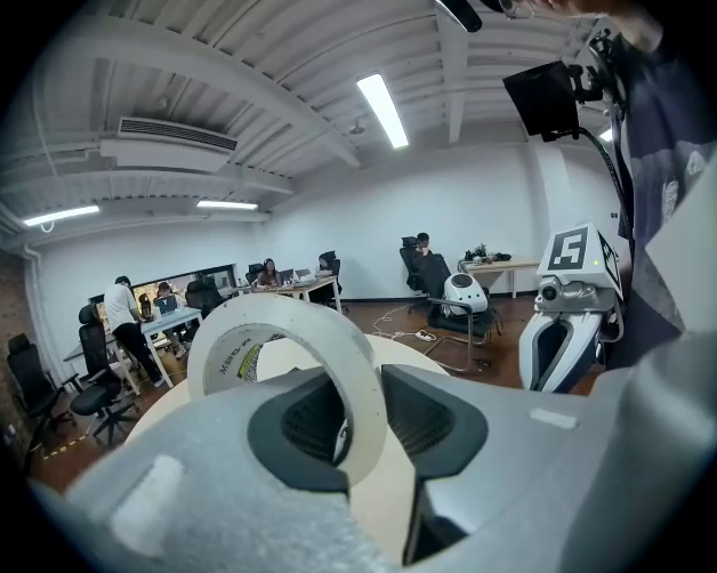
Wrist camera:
measured depth of the point at (408, 194): 2.52m.
further back: the point at (256, 214) or the point at (217, 214): The point at (256, 214).
the point at (278, 372) distance from viewpoint: 0.52m.
the point at (268, 234) depth: 3.90m.
sensor-to-point at (516, 309) distance: 1.93m.
the point at (300, 179) z distance from camera: 3.17m.
